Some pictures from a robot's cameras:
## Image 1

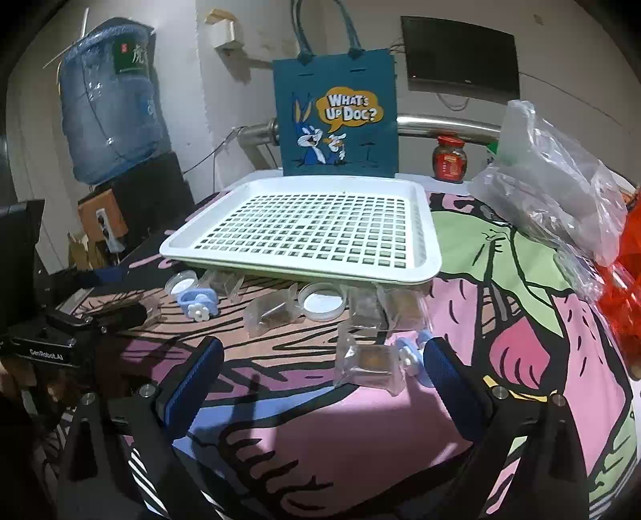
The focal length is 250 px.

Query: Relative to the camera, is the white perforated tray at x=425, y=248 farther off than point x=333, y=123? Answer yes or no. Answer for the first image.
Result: no
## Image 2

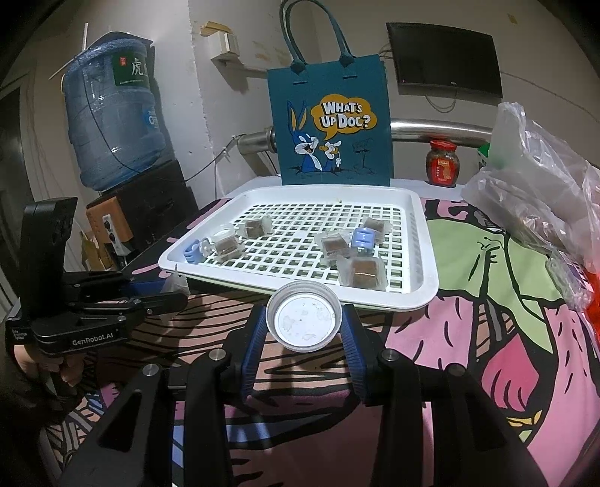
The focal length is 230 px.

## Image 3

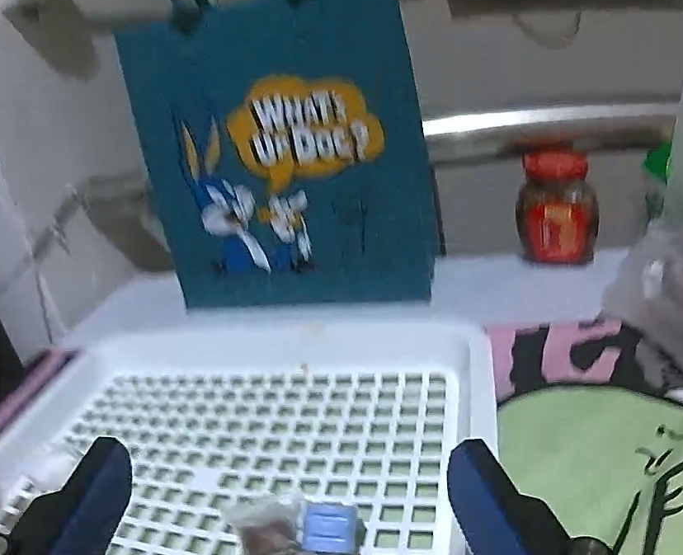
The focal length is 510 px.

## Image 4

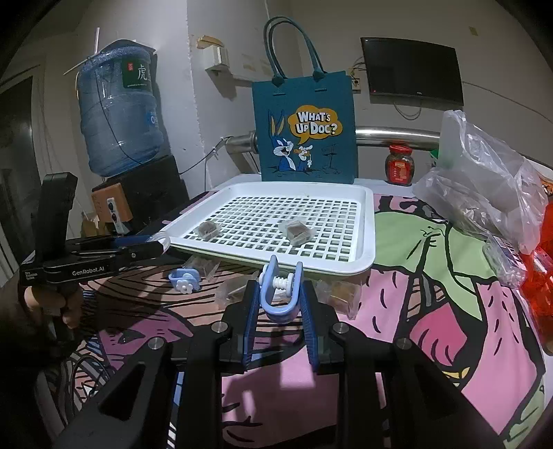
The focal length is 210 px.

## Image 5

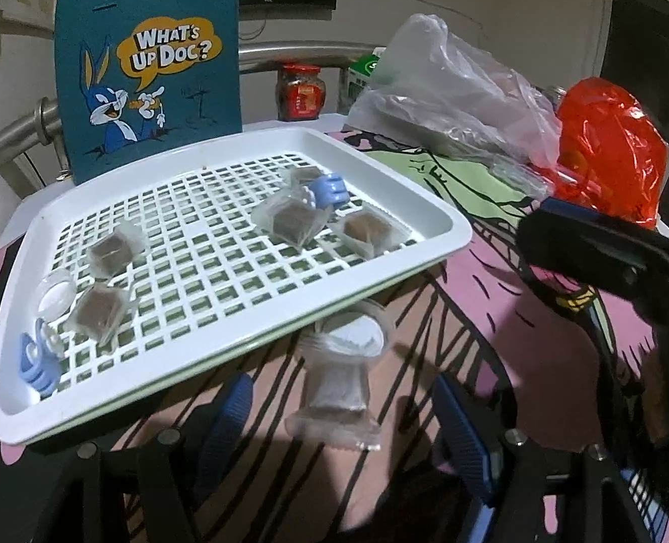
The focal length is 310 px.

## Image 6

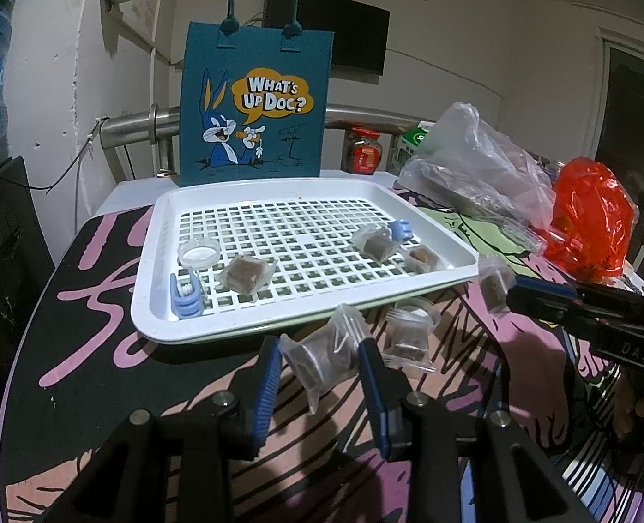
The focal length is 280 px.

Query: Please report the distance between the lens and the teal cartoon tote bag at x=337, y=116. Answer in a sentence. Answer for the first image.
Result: Seen from the camera, the teal cartoon tote bag at x=337, y=116 lies at a depth of 0.453 meters.
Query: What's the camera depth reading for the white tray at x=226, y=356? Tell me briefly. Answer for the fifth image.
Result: The white tray at x=226, y=356 sits 0.114 meters from the camera.
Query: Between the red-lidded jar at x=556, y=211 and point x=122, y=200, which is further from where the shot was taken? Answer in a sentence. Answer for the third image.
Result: Checking point x=122, y=200 against the red-lidded jar at x=556, y=211, the farther from the camera turns out to be point x=122, y=200.
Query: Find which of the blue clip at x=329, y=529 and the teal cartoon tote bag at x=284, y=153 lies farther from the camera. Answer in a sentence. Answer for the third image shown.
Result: In terms of distance to the camera, between the blue clip at x=329, y=529 and the teal cartoon tote bag at x=284, y=153 the larger belongs to the teal cartoon tote bag.
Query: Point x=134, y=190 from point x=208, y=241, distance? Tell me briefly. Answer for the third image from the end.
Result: Point x=134, y=190 and point x=208, y=241 are 0.337 meters apart.
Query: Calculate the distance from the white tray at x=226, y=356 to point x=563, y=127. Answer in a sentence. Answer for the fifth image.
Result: The Euclidean distance from the white tray at x=226, y=356 to point x=563, y=127 measures 0.471 meters.
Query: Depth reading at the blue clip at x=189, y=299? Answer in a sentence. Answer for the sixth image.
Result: The blue clip at x=189, y=299 is at a depth of 0.178 meters.
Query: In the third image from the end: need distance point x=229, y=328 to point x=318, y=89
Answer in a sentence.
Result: The vector from point x=229, y=328 to point x=318, y=89 has a length of 0.544 meters.
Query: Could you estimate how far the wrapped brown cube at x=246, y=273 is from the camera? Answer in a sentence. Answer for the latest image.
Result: The wrapped brown cube at x=246, y=273 has a depth from the camera of 0.213 meters.
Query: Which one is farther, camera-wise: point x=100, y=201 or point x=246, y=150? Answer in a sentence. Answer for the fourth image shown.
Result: Given point x=100, y=201 and point x=246, y=150, the farther one from the lens is point x=246, y=150.
